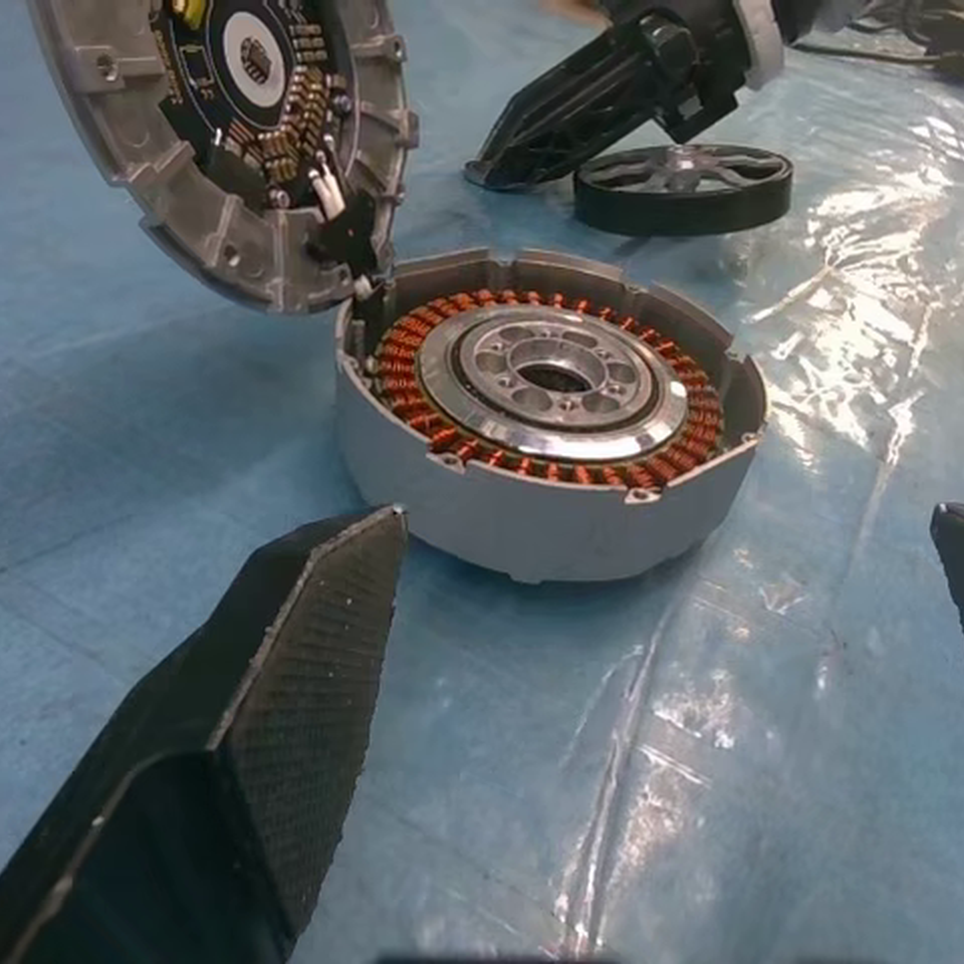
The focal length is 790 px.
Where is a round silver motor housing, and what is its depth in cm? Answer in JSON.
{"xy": [535, 531], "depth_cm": 14.2}
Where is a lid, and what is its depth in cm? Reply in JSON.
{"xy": [254, 121], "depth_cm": 14.8}
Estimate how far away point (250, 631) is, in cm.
6.8
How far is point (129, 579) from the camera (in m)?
0.143
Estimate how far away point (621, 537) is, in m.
0.146
